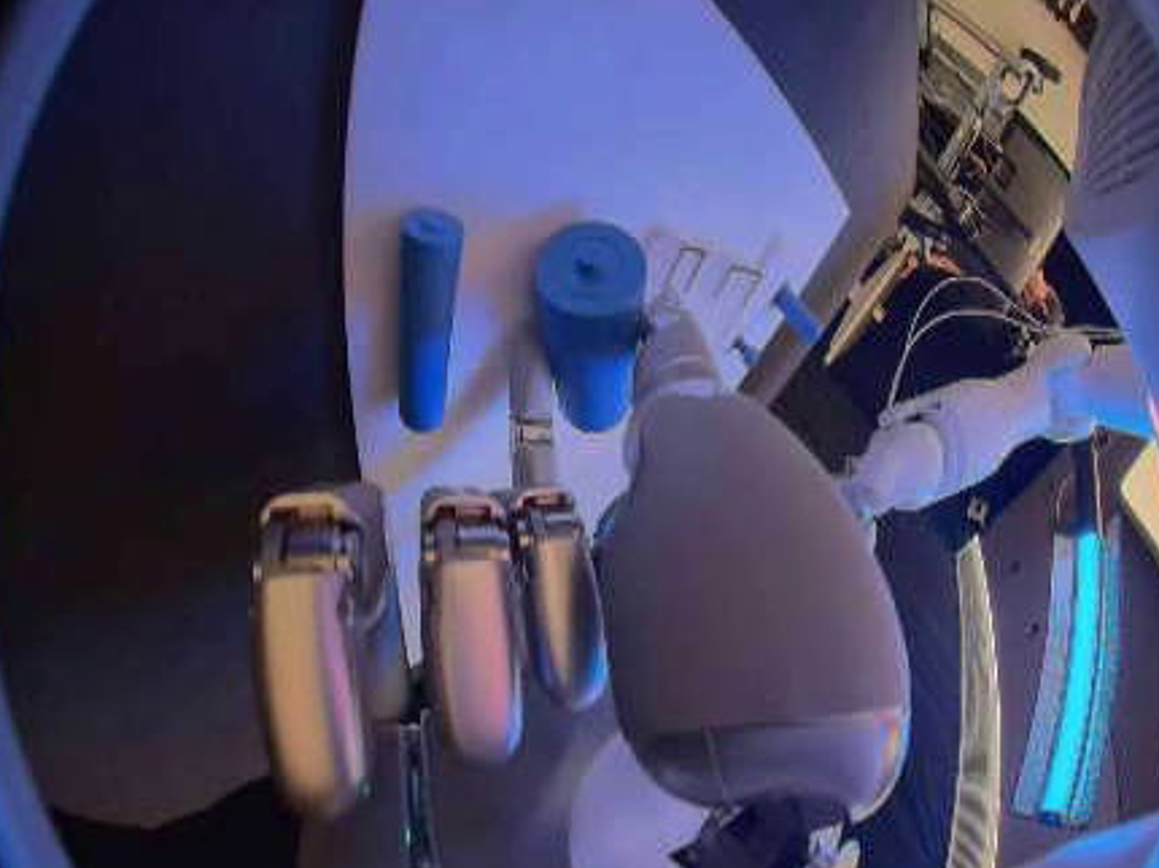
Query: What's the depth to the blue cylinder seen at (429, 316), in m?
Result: 0.076 m
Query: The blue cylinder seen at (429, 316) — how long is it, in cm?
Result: 4.9 cm
